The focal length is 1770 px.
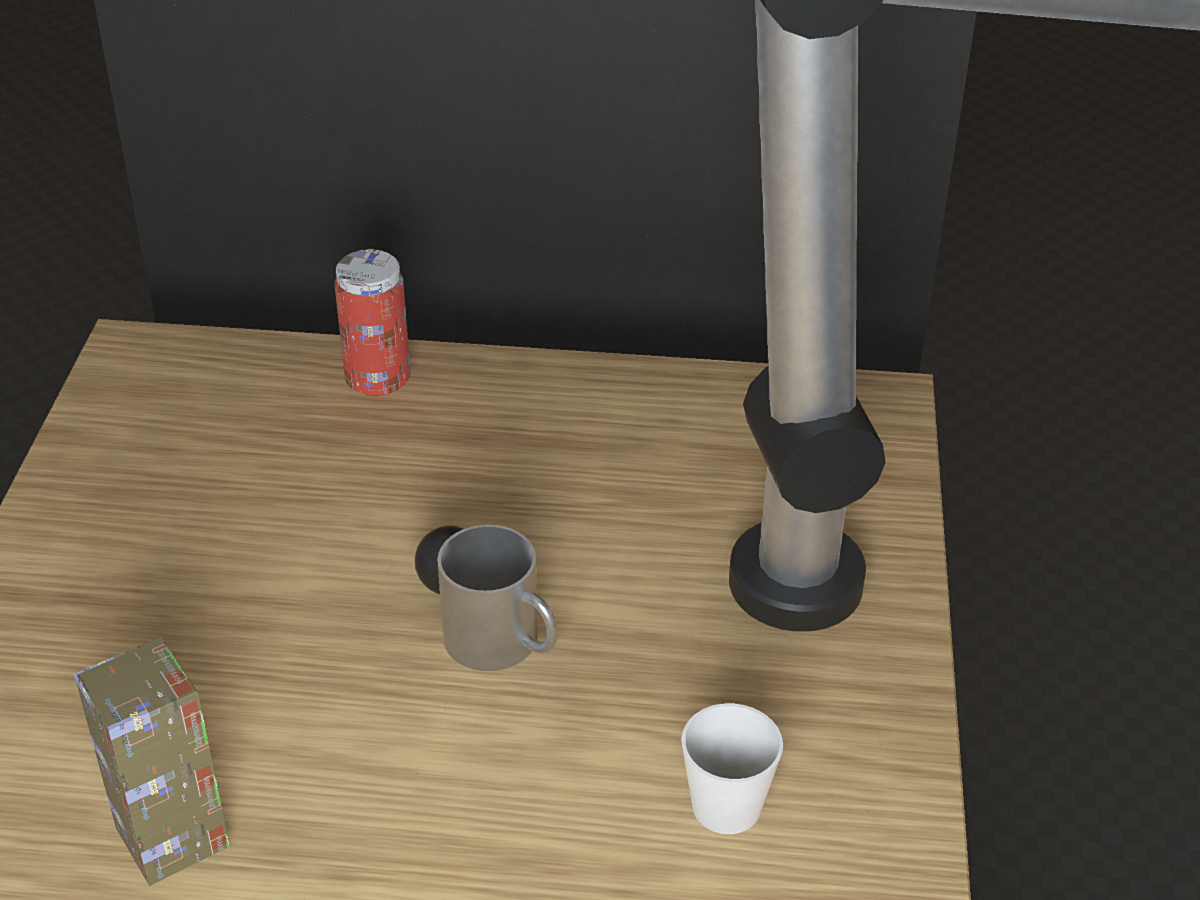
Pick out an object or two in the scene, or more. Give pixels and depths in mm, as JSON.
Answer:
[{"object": "box", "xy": [154, 759], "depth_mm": 1362}, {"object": "mug", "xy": [491, 615], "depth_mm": 1577}]

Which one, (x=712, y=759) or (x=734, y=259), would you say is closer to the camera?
(x=712, y=759)

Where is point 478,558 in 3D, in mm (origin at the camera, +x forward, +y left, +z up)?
(1647, 113, -101)

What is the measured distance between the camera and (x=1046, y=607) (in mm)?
2588

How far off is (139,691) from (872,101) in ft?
3.486

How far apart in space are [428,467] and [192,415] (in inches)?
10.67

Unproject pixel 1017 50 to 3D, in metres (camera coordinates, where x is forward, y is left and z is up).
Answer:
(3.878, -0.912, 0.873)

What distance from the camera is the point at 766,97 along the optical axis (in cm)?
133.7

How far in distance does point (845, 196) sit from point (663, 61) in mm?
628

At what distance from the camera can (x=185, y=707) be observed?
1350mm

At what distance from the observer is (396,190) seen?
2.101 m

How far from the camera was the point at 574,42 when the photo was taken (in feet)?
6.408

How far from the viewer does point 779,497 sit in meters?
1.602

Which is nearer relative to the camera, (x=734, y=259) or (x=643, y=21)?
(x=643, y=21)

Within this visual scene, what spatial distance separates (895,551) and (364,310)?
0.597m

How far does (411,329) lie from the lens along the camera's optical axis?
7.329 ft

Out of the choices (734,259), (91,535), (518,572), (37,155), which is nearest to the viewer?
(518,572)

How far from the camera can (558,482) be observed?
1822 mm
